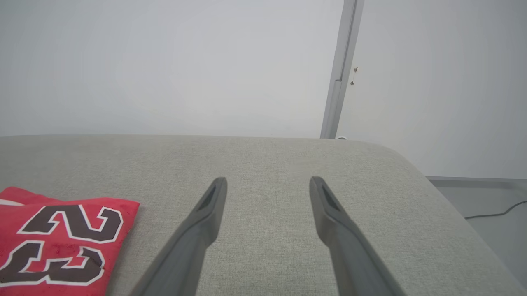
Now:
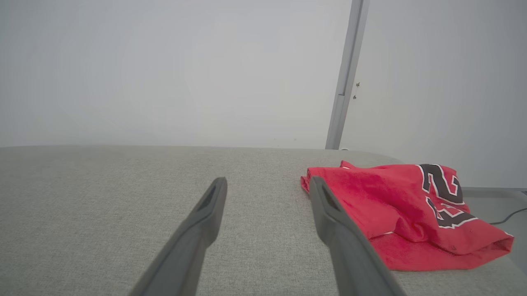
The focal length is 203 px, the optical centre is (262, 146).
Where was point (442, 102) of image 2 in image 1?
[445, 88]
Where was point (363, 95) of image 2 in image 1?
[361, 81]
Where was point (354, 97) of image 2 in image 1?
[351, 83]
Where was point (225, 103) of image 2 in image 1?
[216, 90]
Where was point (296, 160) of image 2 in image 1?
[283, 150]
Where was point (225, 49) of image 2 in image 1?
[214, 33]
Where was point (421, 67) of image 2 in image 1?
[424, 50]
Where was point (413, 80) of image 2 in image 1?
[415, 65]
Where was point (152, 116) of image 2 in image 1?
[143, 105]
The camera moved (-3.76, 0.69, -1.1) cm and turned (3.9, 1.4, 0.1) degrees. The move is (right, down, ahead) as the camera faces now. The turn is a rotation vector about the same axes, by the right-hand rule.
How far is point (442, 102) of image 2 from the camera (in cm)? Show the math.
Same point in image 1: (445, 88)
Lens distortion: too large to triangulate
Depth ≈ 70.0 cm
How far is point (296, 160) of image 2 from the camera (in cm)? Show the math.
Same point in image 1: (283, 150)
Lens distortion: small
Corrected for the turn = (283, 150) rotated by (-3.9, -1.4, -0.1) degrees = (278, 164)
Parallax in x = 278 - 296 = -18 px
Pixels from centre = 278 - 262 = 16 px
Depth = (focal length * move right - pixels from centre * move ahead) / parallax = (203 * (-3.76) - 16 * (-1.1)) / (-18) = (-763.28 - (-17.6)) / (-18) = -745.68 / (-18) = 41.4 cm
